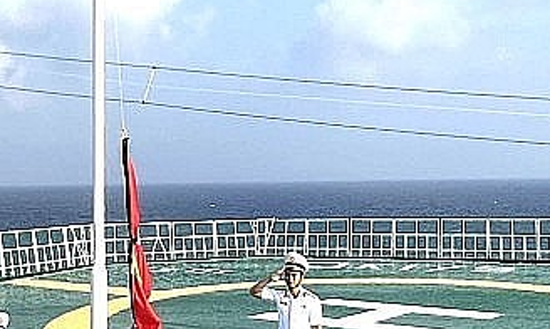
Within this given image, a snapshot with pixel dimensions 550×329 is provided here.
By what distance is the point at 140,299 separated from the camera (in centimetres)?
499

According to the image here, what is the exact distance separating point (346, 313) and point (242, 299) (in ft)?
8.69

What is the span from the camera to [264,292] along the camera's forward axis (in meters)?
8.34

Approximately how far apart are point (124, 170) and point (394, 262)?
19782mm

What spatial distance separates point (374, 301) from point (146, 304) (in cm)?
1285

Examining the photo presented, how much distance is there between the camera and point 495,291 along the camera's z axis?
18.7m

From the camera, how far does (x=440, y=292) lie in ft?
60.9

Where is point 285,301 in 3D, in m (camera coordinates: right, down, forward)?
(0.09, 1.16, 7.88)

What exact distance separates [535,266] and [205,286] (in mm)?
8228

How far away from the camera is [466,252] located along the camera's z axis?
26166 mm

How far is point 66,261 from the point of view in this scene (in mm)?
24622

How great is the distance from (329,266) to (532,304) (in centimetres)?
763

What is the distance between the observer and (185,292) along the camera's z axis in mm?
19078

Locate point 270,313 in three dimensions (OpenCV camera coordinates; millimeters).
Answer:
(-74, 2597, 16216)

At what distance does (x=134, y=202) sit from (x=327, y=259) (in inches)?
809

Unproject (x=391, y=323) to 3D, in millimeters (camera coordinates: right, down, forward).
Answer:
(1878, 2563, 14999)

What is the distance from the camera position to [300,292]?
7.94 metres

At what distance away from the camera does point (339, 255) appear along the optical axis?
26.2 m
